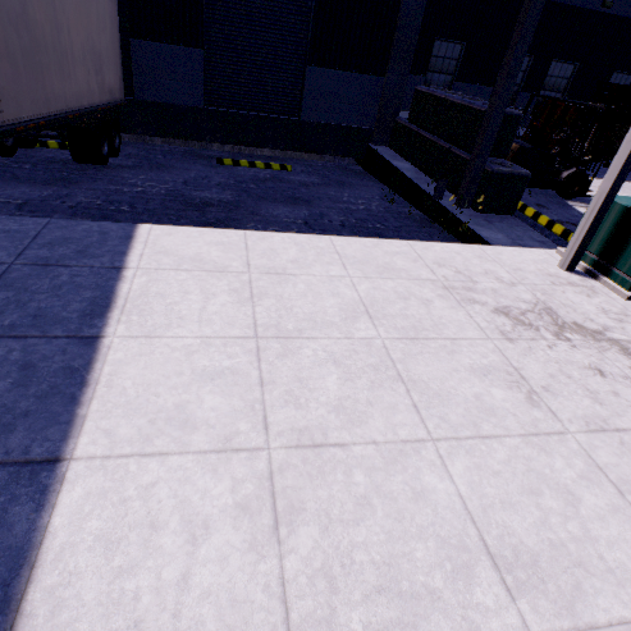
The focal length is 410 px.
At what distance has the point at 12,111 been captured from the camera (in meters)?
5.30

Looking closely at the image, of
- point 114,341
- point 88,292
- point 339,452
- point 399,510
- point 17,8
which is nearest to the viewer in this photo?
point 399,510

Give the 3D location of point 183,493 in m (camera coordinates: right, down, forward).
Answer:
(-0.80, 1.08, 2.49)

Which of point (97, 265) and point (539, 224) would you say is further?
point (539, 224)

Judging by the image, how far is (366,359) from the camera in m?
3.84

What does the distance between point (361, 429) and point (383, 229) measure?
6040 millimetres

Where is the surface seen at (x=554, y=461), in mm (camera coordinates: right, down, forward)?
(1820, 1110, 3160)

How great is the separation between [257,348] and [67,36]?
7.35 metres

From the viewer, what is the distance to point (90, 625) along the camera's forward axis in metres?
1.90

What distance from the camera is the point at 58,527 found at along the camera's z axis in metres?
2.22

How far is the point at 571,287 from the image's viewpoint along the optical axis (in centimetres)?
588

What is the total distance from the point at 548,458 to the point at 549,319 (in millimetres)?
2362

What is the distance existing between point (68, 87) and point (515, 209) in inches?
363

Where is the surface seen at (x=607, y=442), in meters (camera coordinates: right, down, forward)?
(2.40, 1.04, 3.42)

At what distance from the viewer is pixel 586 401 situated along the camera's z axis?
3818 millimetres

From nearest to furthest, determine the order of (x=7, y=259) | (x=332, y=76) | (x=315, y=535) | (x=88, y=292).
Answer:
1. (x=315, y=535)
2. (x=88, y=292)
3. (x=7, y=259)
4. (x=332, y=76)

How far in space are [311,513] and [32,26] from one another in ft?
24.7

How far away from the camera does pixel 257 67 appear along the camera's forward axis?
1216 centimetres

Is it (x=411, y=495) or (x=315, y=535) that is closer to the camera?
(x=315, y=535)

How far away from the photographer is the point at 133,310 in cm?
392

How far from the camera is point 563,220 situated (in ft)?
30.1

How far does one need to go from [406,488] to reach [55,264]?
415 centimetres

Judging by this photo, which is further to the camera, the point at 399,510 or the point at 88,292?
the point at 88,292
